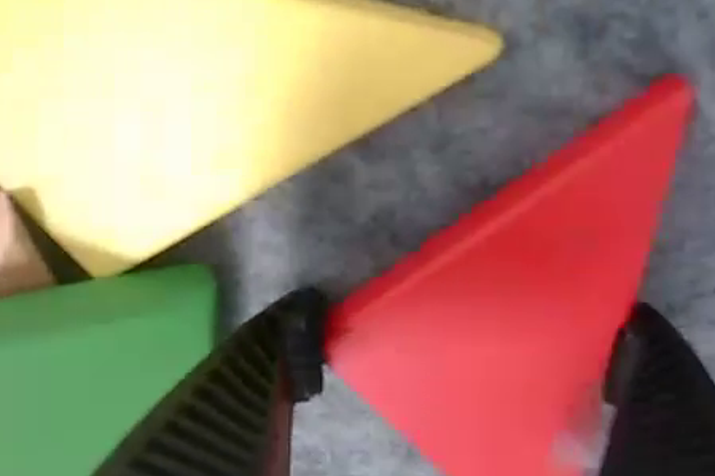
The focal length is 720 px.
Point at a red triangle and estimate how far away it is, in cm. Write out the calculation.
Pixel: (515, 314)
Edges: (402, 261), (623, 325)
Size in pixels = √((623 − 402)² + (325 − 261)²) = 230 px
Real size ≈ 3.5 cm
Depth = focal length × real size / size in pixels = 720 × 3.5 / 230 = 11.0 cm
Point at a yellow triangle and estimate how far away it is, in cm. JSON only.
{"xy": [148, 104], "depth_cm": 9.4}
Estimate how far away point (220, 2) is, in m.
0.087
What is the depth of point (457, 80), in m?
0.093
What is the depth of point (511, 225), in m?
0.103
